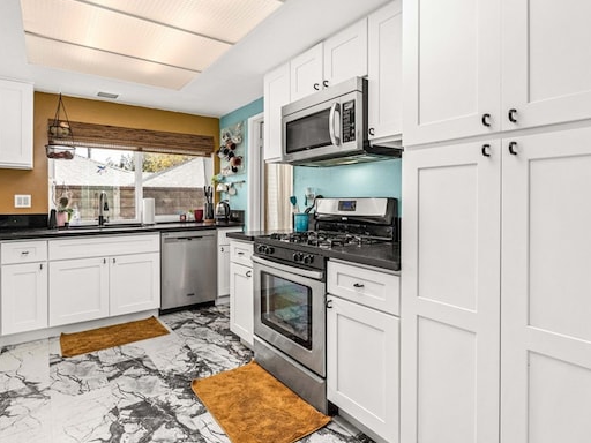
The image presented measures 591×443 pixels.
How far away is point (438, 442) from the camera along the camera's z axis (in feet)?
5.00

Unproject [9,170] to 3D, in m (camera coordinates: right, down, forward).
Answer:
(-2.83, -0.51, 3.65)

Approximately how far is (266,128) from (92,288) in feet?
7.31

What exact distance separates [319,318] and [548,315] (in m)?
1.18

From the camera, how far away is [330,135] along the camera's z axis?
2.45 meters

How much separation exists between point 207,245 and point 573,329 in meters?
3.56

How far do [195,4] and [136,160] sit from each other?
2.82 metres

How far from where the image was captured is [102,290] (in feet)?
11.7

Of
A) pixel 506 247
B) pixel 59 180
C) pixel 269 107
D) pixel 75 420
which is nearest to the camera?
pixel 506 247

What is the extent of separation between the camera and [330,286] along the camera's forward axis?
2072mm

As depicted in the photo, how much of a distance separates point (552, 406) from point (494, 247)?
524 mm

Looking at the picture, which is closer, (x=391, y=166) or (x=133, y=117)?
(x=391, y=166)

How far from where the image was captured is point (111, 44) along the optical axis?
2547 mm

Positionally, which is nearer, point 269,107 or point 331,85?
point 331,85

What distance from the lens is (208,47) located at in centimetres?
264

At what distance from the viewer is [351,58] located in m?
2.46

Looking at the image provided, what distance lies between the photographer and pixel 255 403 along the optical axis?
7.37ft

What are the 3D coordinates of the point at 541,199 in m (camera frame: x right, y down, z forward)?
(0.79, -0.07, 1.23)

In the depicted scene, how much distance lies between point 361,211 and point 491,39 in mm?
1479

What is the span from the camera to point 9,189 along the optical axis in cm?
366

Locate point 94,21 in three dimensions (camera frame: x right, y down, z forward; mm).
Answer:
(-1212, -1203, 2242)

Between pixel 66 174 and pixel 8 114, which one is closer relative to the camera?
pixel 8 114

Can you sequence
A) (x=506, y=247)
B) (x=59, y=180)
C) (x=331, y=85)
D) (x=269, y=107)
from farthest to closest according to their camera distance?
(x=59, y=180) > (x=269, y=107) > (x=331, y=85) > (x=506, y=247)
